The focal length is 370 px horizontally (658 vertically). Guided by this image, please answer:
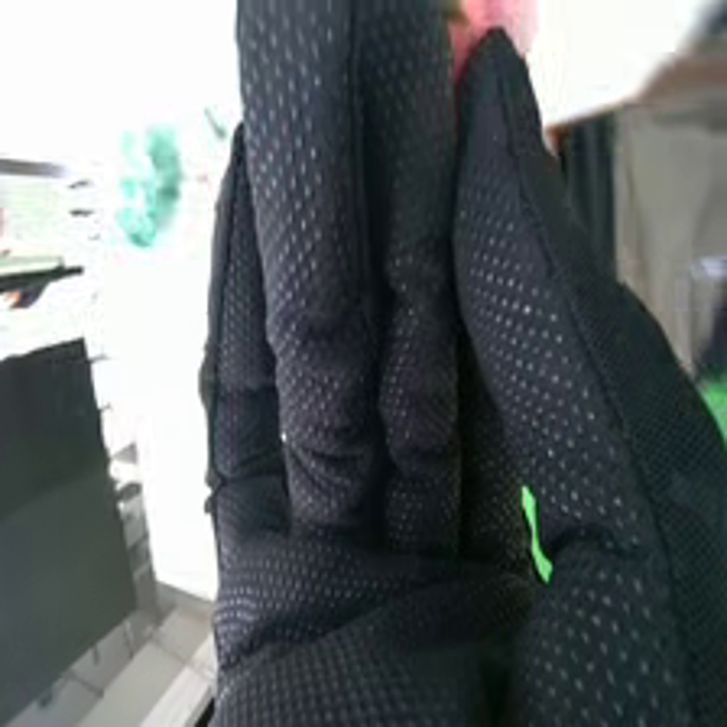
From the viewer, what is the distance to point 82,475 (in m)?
0.755

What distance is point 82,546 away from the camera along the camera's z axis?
752 millimetres

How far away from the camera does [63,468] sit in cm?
72.7

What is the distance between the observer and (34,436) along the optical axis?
0.690 meters

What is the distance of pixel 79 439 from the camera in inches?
29.62

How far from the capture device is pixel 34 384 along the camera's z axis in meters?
0.693

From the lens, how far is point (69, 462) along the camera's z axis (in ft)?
2.415
